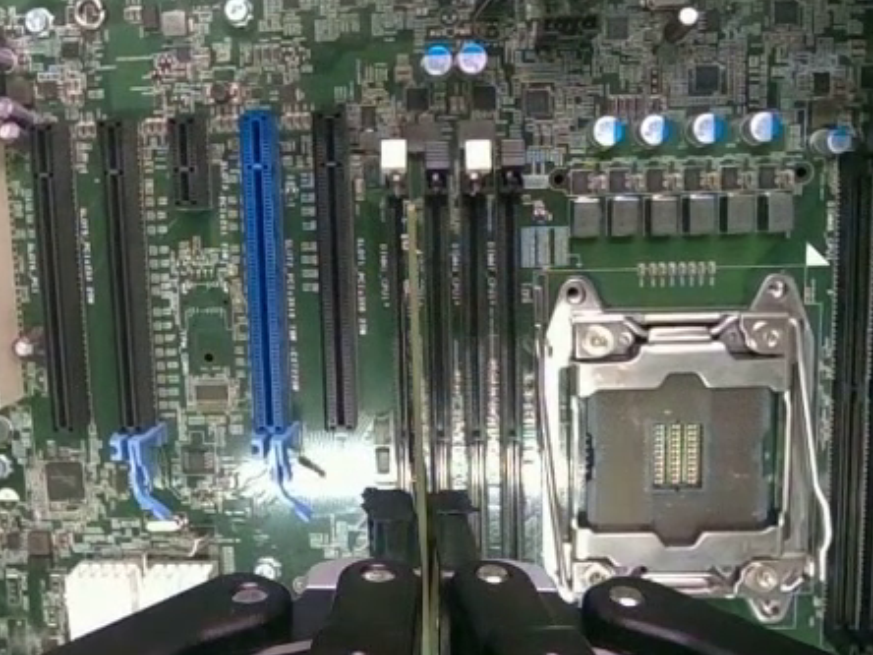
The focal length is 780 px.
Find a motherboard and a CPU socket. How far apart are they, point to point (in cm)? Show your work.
Motherboard: at (600, 258), depth ≈ 21.9 cm
CPU socket: at (685, 482), depth ≈ 22.2 cm
Gap in the image plane ≈ 6.9 cm
Depth gap = 22.2 - 21.9 = 0.3 cm
Total distance = sqrt(gap in the image plane^2 + depth gap^2) = sqrt(6.9^2 + 0.3^2) = 6.9 cm
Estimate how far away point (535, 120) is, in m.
0.217
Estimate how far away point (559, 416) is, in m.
0.223
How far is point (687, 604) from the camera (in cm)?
9.8
